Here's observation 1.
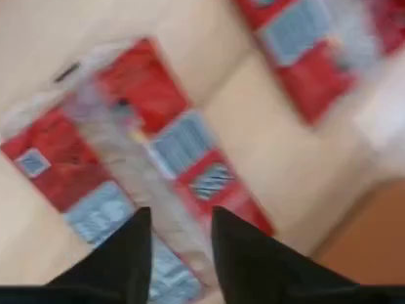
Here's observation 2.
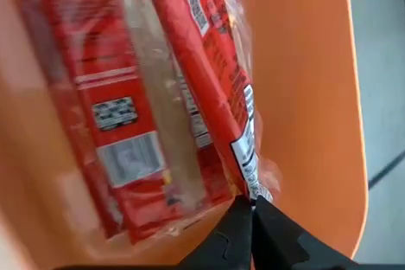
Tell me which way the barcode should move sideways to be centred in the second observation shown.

right

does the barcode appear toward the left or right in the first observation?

right

